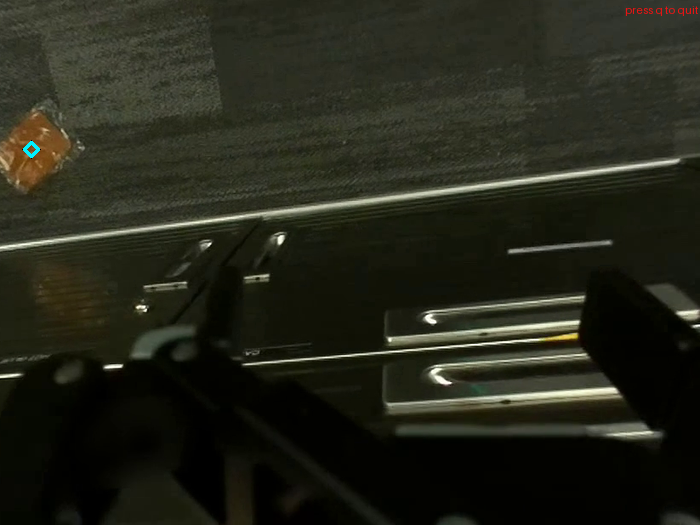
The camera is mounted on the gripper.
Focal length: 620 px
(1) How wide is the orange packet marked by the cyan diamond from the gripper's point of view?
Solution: 10.3 cm wide.
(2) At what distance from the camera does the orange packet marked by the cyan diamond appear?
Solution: Its depth is about 107.1 cm.
